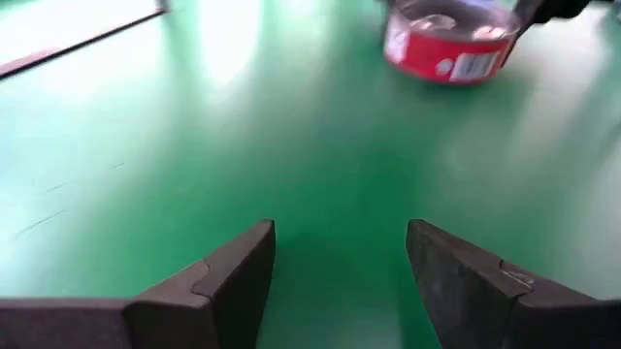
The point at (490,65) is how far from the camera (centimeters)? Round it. 21 cm.
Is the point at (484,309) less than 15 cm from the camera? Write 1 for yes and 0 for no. 1
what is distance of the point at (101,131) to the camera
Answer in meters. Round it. 0.16 m.
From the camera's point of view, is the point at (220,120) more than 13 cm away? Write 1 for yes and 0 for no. 1
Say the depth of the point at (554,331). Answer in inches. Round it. 2 in.
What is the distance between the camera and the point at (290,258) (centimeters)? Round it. 11 cm.
